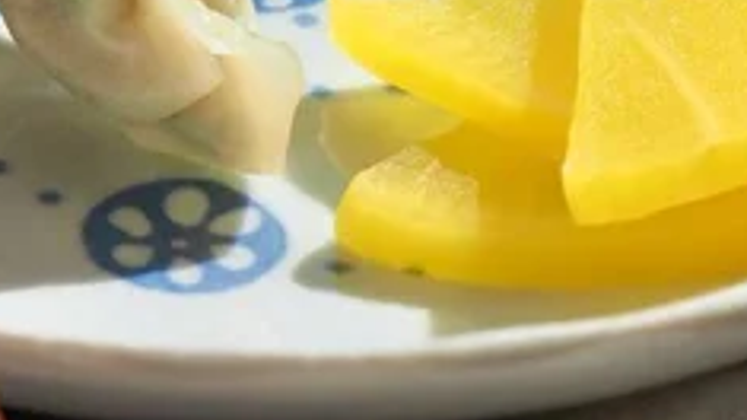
What depth does the camera see the yellow pickled radish slice seen at x=478, y=42 at in millimeters? A rough figure will do.
413
Which is nearer to the camera, would you say: point x=402, y=386 or point x=23, y=112?
point x=402, y=386
How far back from the lens is point x=541, y=217 in millimeters? A rough figure will do.
394
Is the separation between point x=678, y=402 and the camera under 160 millimeters? Answer yes or no.
no
